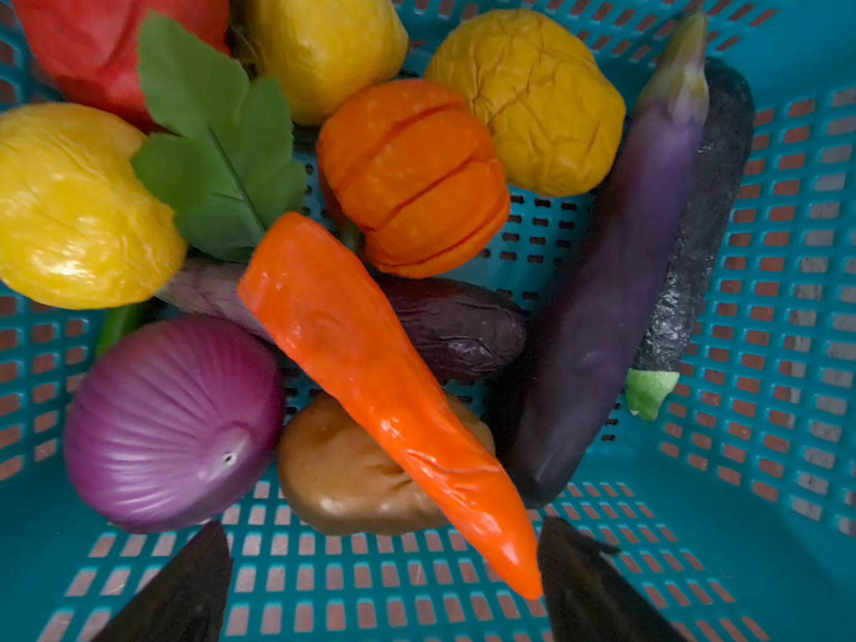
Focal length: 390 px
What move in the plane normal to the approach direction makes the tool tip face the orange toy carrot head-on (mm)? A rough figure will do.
5 millimeters to the left, 25 millimeters up
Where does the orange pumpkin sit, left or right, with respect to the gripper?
Right
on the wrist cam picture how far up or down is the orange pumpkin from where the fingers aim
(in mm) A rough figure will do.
68 millimeters up
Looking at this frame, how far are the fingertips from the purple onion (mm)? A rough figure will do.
78 millimeters
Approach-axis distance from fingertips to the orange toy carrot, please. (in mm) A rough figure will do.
33 millimeters
